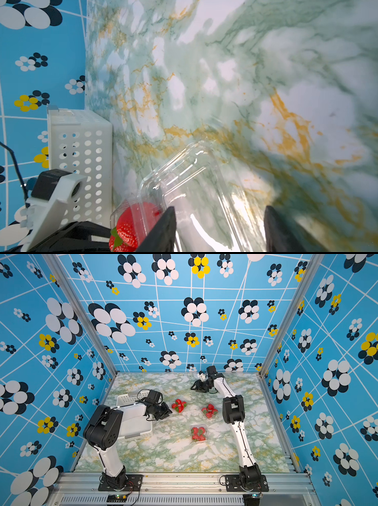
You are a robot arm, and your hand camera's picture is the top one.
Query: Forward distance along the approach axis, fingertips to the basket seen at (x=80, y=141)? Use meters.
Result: about 0.163 m
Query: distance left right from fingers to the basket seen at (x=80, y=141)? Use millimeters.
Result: 217 mm left
